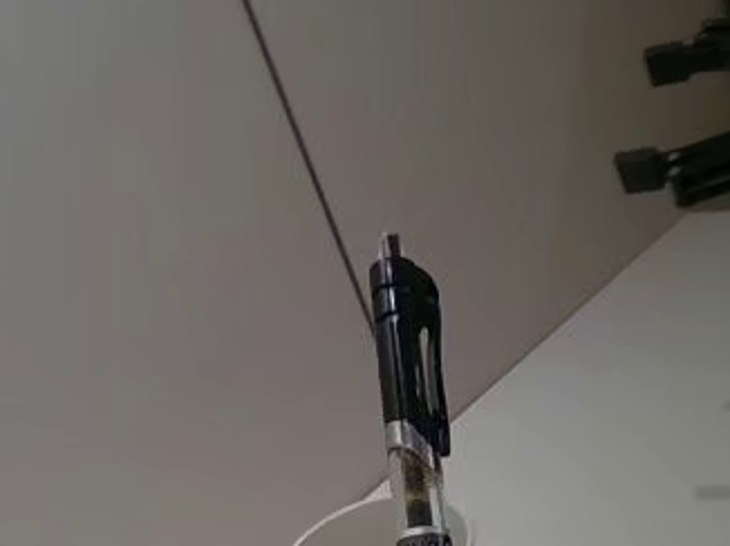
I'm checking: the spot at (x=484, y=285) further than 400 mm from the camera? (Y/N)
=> Y
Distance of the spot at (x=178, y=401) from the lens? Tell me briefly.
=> 566 mm, roughly.
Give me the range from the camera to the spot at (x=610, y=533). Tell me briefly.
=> Roughly 483 mm.
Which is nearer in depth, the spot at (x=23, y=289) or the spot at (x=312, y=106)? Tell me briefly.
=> The nearer one is the spot at (x=23, y=289).
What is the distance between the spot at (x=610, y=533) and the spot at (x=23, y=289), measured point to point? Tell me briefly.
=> About 357 mm.
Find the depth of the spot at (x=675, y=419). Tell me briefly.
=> 568 mm or so.
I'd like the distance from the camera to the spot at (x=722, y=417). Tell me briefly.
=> The camera is 550 mm from the spot at (x=722, y=417).
